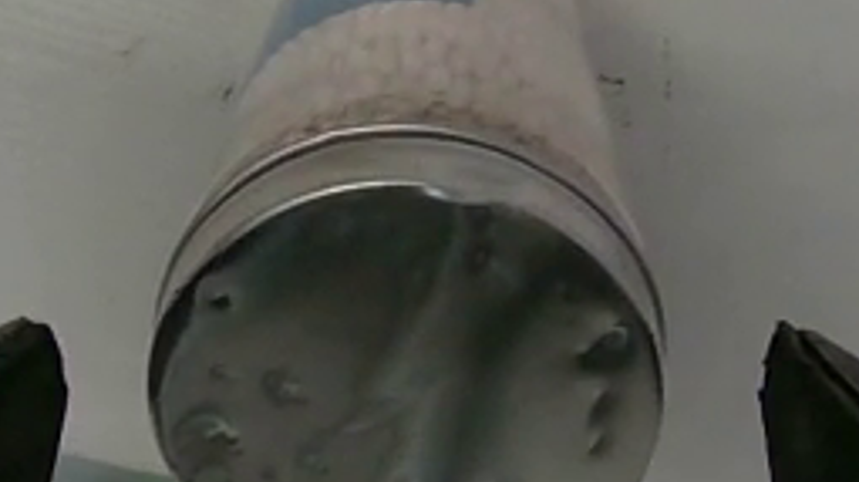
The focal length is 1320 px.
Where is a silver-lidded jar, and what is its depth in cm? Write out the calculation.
Position in the image: (409, 305)
Opposite edges: (231, 165), (663, 337)
Apparent size = sqrt((663 - 231)**2 + (337 - 165)**2) = 465 px
True size ~ 5.1 cm
Depth = focal length * true size / apparent size = 1320 * 5.1 / 465 = 14.5 cm
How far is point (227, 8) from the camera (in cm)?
28.0
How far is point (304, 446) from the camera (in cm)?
14.8
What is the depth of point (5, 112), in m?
0.29
